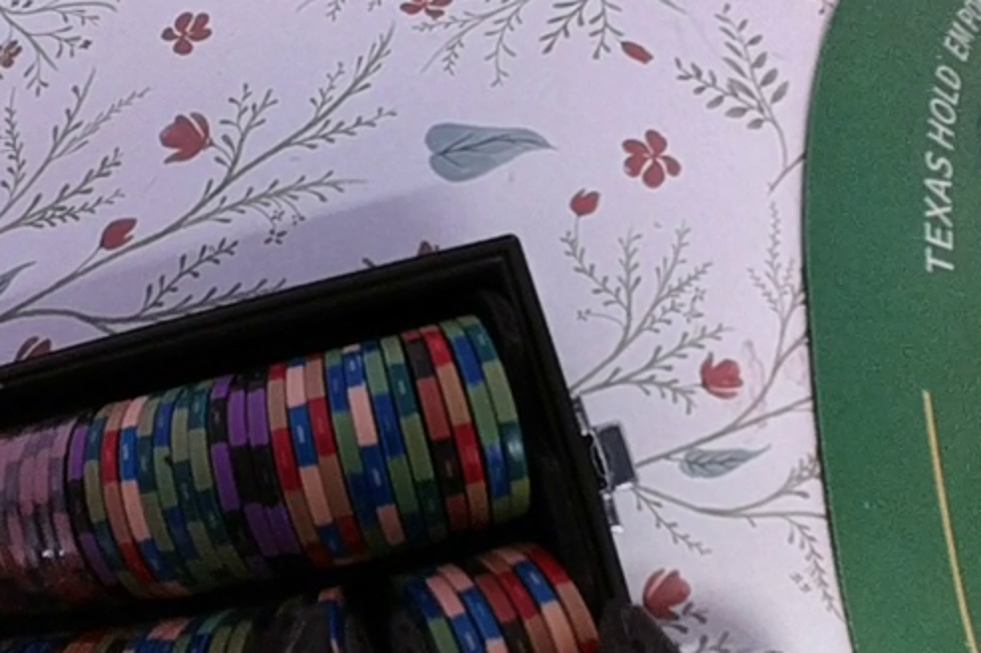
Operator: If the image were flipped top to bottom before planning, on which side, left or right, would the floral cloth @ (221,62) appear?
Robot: left
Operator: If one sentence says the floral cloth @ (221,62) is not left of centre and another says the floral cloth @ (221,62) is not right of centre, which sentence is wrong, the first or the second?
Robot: the first
